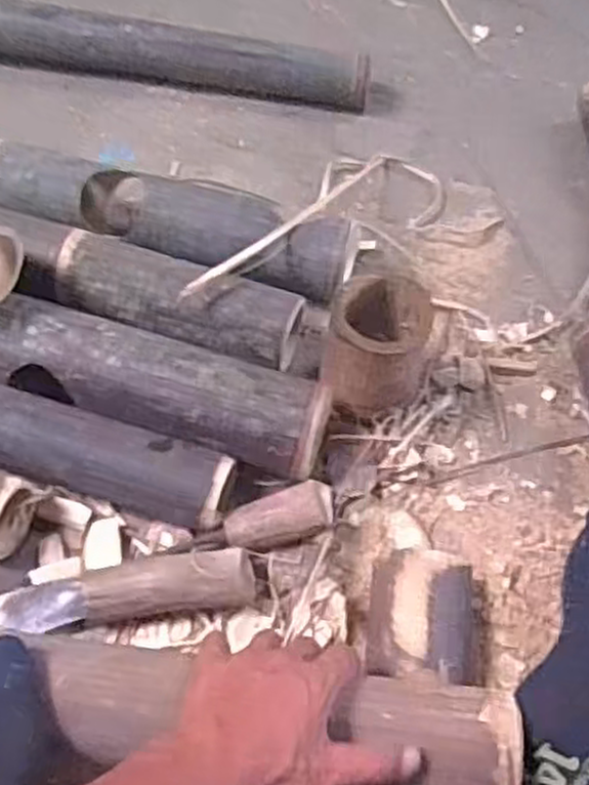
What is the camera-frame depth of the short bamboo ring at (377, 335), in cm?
70.8
